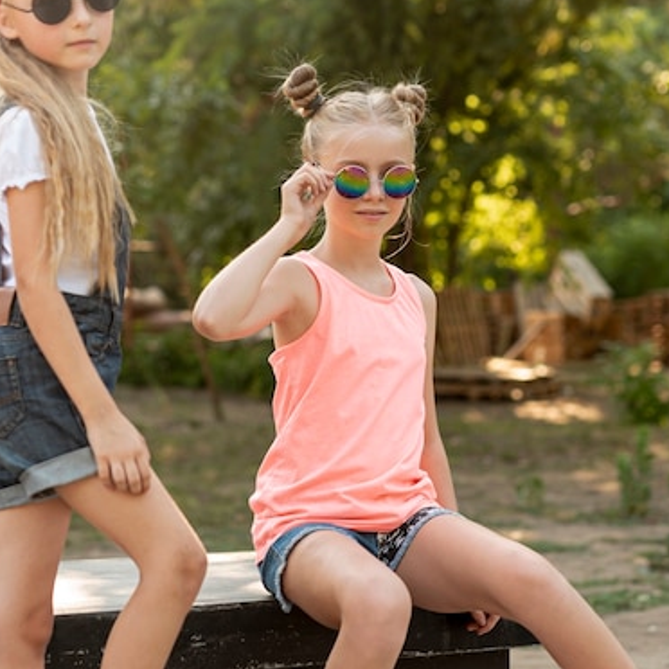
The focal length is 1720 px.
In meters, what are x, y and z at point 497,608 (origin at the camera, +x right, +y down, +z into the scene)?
(0.32, 0.54, 3.37)

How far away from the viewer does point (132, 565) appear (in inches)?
151

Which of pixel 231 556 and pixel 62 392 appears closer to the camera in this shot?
pixel 62 392

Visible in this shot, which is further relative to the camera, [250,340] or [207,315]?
[250,340]

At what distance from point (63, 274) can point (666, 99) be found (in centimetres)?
1576

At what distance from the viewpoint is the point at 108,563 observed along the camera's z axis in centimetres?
391

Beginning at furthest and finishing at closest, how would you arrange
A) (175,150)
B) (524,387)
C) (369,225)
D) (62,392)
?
(524,387) > (175,150) > (369,225) > (62,392)

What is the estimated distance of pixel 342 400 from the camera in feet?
11.3

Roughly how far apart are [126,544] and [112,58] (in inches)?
462

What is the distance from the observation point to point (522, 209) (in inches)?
843

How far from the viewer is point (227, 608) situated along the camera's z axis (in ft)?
10.9

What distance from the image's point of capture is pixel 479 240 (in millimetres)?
22342

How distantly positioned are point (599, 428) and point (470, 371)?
3236 mm

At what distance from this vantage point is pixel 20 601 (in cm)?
302

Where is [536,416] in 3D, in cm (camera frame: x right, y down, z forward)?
(191, 77, 1632)

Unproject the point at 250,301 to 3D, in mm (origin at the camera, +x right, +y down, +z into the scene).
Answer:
(-161, -64, 3312)

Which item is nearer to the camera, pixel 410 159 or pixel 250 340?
pixel 410 159

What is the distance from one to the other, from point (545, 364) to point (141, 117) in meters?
11.0

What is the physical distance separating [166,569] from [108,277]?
1.73 feet

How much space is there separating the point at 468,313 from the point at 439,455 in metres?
17.5

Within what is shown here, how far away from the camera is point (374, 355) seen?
3502 mm

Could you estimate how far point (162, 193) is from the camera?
47.4 feet

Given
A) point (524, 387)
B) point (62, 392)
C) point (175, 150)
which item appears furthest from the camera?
point (524, 387)
